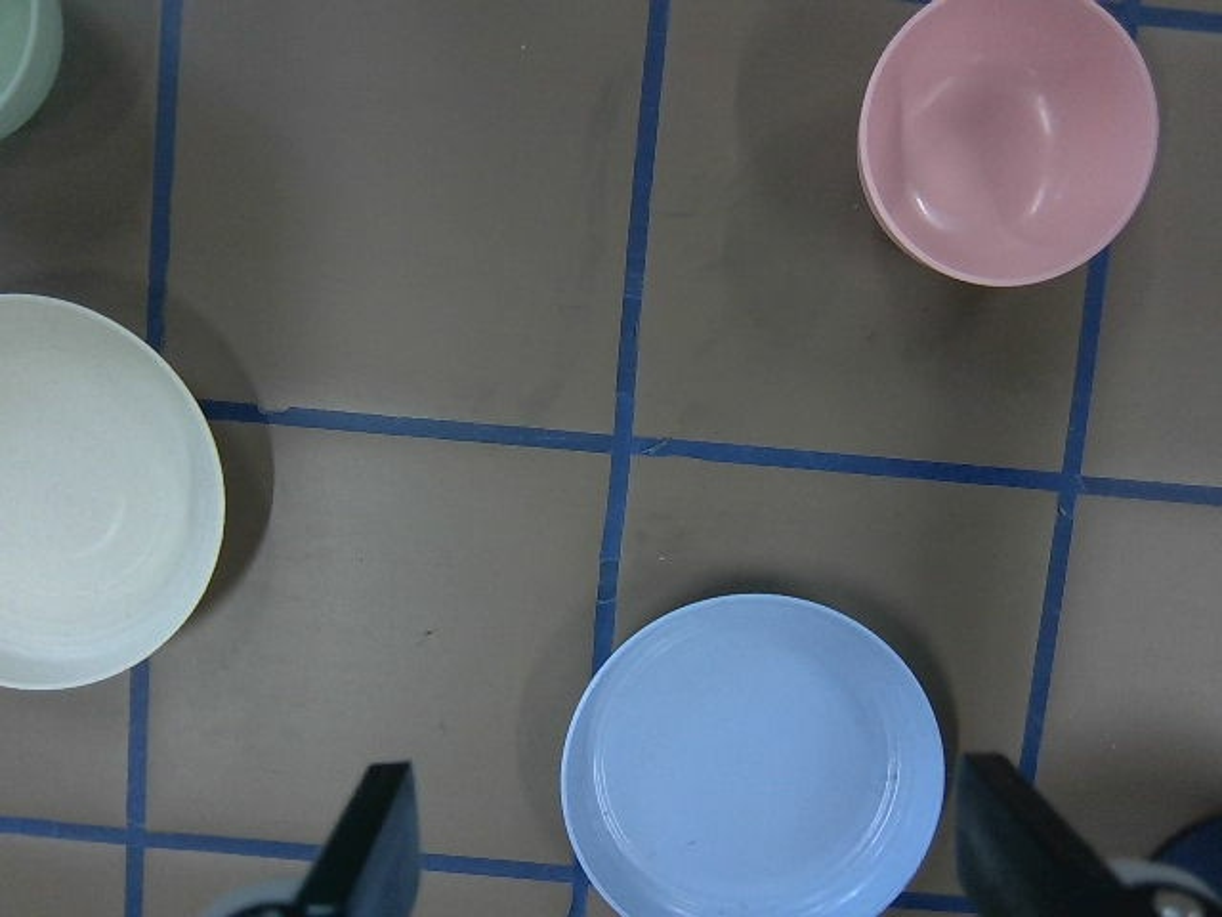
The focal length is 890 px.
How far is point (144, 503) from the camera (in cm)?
46.6
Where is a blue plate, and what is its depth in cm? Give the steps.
Position in the image: (755, 759)
Opposite edges: (562, 755), (944, 755)
Apparent size = 944 − 562 = 382 px
Physical size ≈ 19.9 cm
Depth = focal length × physical size / apparent size = 890 × 19.9 / 382 = 46.4 cm
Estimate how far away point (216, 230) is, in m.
0.458
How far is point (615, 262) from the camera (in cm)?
46.0
